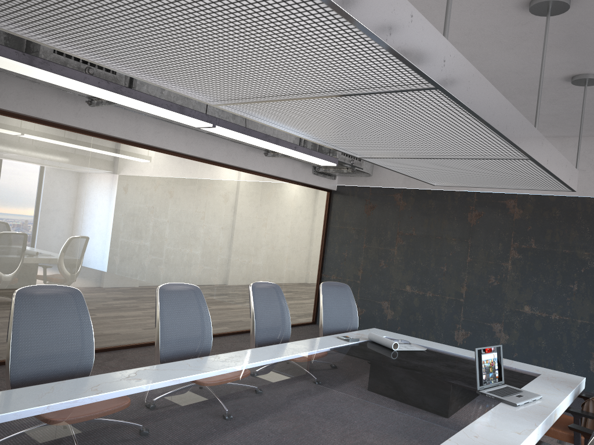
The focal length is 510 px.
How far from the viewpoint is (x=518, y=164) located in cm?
379

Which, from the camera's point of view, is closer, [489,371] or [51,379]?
[51,379]

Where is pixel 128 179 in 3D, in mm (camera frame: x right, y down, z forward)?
(-1959, -496, 5980)

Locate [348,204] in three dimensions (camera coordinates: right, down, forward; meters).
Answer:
(0.92, -0.31, 9.08)

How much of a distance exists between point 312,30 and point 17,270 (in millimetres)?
4518

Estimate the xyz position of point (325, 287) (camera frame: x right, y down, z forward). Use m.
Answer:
(0.29, 0.65, 5.11)

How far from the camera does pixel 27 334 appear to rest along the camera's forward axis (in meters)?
2.74

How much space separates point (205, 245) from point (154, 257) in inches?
33.7

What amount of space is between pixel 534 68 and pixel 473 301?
397cm

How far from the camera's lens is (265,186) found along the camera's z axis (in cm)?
792

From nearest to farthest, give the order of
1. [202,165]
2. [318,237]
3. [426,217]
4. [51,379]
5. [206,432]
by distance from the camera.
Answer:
[206,432] < [51,379] < [202,165] < [426,217] < [318,237]

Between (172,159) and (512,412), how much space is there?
16.0 feet

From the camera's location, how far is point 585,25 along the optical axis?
3704mm

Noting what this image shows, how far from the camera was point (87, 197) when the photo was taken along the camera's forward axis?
5.60 metres

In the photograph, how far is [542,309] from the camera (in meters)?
7.08

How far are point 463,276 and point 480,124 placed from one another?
5.45m

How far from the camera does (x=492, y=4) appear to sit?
356 cm

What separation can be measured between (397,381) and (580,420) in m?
1.40

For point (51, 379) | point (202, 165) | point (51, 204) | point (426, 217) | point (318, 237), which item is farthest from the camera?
point (318, 237)

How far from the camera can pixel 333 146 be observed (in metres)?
3.90

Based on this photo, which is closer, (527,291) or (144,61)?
(144,61)

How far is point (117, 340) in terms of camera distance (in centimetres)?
604
